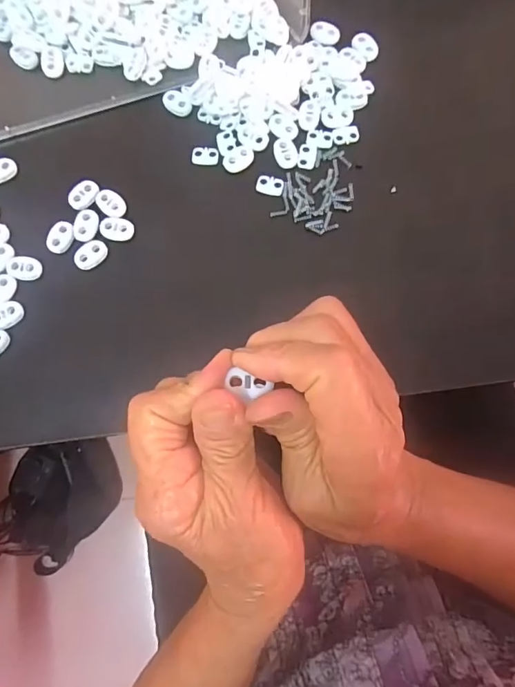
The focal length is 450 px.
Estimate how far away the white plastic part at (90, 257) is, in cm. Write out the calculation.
Edge pixels: (76, 266), (105, 243)
Physical size ≈ 2.4 cm
Size in pixels = √((105 − 76)² + (266 − 243)²) = 37 px
Depth = focal length × physical size ÷ size in pixels = 450 × 2.4 ÷ 37 = 29.2 cm
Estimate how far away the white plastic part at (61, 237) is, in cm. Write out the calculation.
Edge pixels: (60, 221), (60, 254)
Physical size ≈ 2.2 cm
Size in pixels = 254 − 221 = 33 px
Depth = focal length × physical size ÷ size in pixels = 450 × 2.2 ÷ 33 = 30.0 cm
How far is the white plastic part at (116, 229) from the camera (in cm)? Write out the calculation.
Edge pixels: (99, 229), (134, 229)
Physical size ≈ 2.4 cm
Size in pixels = 134 − 99 = 35 px
Depth = focal length × physical size ÷ size in pixels = 450 × 2.4 ÷ 35 = 30.9 cm
